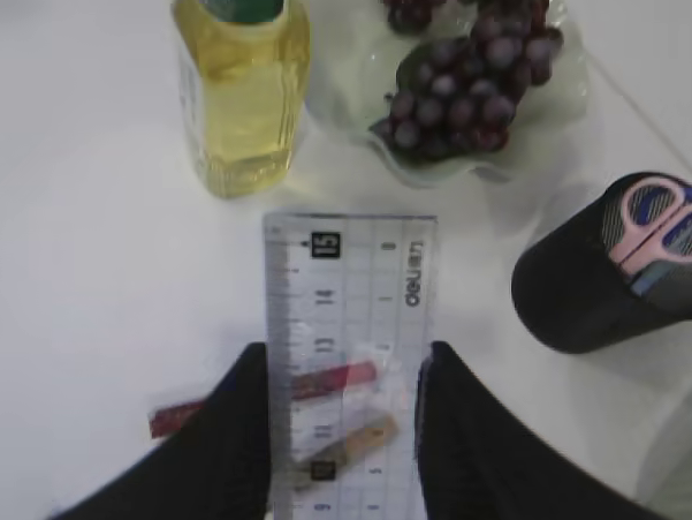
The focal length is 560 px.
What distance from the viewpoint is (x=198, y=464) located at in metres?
0.076

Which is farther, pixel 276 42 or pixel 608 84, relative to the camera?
pixel 608 84

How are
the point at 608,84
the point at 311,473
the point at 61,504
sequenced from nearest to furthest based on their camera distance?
1. the point at 311,473
2. the point at 61,504
3. the point at 608,84

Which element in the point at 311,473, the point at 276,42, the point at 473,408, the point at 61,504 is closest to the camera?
the point at 473,408

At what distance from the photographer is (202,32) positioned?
24.1 cm

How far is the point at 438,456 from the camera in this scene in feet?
0.326

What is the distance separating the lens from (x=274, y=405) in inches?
4.35

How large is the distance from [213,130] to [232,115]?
15 mm

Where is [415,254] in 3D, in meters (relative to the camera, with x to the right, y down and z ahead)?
(0.012, -0.001, 0.101)

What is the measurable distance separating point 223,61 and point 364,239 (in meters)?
0.179

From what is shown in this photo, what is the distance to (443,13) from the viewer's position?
1.378 feet

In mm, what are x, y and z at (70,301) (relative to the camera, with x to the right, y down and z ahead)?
(-161, 24, 336)

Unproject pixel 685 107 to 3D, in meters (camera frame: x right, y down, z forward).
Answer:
(0.280, -0.125, 0.464)

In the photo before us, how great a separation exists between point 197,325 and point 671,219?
277 millimetres

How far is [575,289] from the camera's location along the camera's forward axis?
0.321 meters

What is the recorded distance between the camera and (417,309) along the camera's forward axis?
0.105 metres

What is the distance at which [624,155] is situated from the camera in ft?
1.437

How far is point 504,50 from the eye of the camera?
342 mm

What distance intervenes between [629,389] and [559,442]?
0.208 ft

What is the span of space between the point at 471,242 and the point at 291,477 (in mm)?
297

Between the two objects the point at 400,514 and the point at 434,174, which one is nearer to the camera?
the point at 400,514

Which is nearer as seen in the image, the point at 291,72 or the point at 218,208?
the point at 291,72

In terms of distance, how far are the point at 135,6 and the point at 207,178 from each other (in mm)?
166
